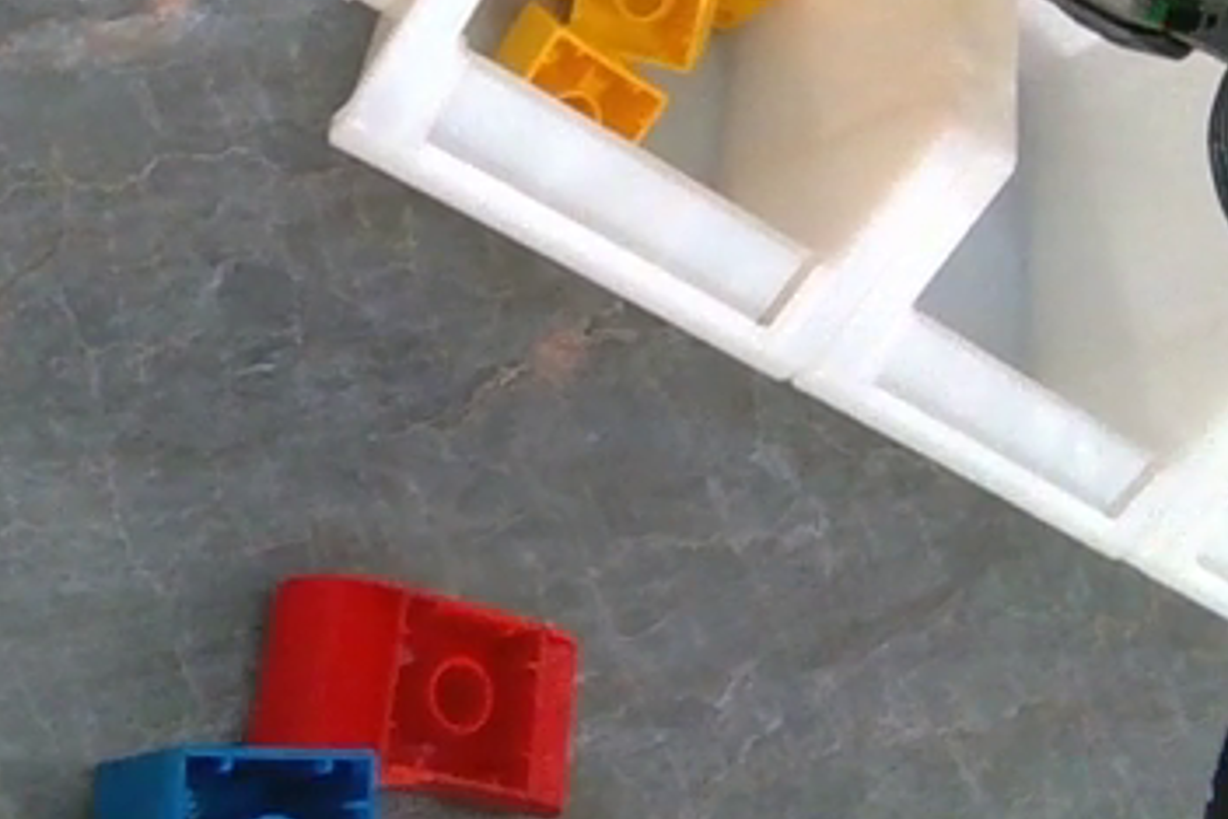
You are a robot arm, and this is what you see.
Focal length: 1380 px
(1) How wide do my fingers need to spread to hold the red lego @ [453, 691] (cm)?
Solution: roughly 3.4 cm
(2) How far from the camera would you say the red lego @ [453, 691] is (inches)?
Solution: The depth is 9.9 in.
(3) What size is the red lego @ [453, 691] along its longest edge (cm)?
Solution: Estimated 5.8 cm.
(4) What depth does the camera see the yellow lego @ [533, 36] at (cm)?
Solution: It's 31.2 cm away.
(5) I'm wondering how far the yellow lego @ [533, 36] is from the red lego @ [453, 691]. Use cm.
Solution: That's roughly 14.5 cm.
